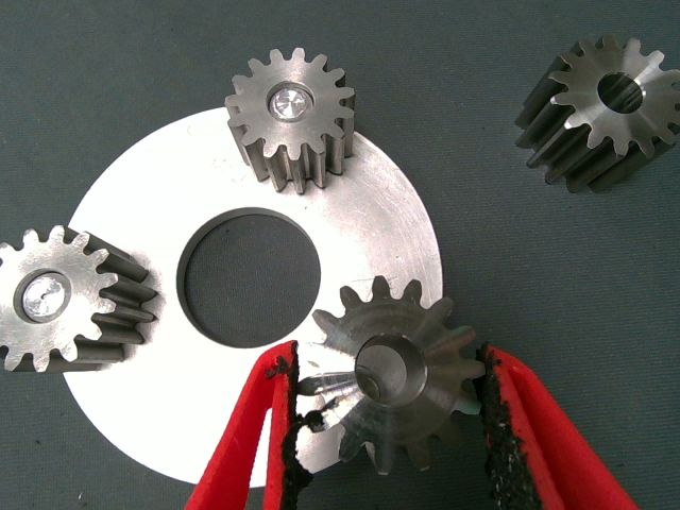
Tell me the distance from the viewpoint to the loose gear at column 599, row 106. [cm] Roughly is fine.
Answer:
Depth: 15 cm.
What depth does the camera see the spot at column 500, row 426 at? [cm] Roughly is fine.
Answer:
The spot at column 500, row 426 sits about 8 cm away.
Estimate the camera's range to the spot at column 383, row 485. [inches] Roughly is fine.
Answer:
Approximately 6 in.
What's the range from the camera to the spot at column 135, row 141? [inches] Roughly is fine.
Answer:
Roughly 7 in.
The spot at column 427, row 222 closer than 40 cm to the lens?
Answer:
yes
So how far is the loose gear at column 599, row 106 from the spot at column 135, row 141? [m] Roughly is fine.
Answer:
That's roughly 0.18 m.
